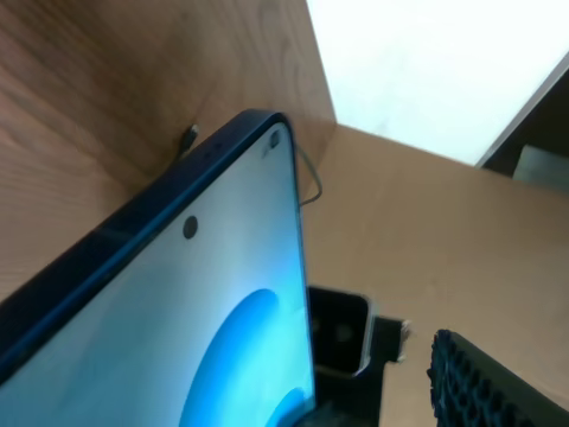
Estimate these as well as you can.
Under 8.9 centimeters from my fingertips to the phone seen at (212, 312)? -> Yes
